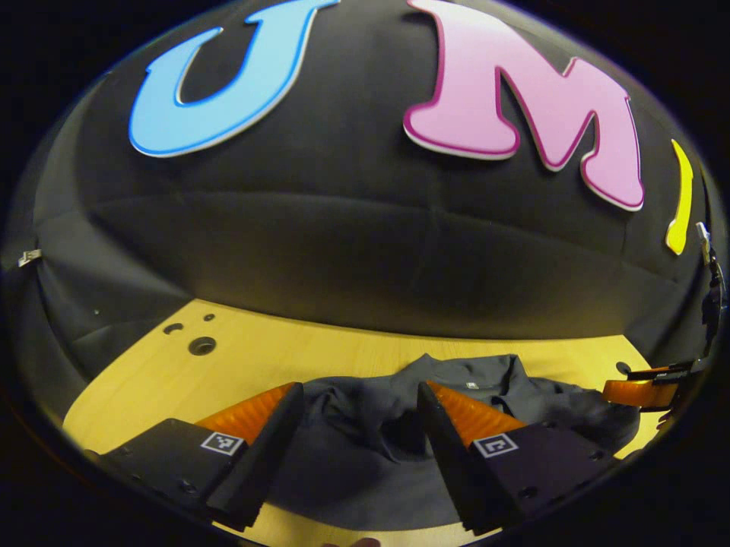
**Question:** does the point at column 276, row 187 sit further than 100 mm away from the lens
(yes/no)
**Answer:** yes

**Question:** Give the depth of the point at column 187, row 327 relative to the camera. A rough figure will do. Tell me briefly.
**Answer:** It's roughly 369 mm from the lens.

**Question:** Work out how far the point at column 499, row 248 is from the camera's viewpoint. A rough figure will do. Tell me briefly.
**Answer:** It's roughly 255 mm from the lens.

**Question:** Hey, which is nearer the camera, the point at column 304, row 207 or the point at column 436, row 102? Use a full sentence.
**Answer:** The point at column 436, row 102 is closer to the camera.

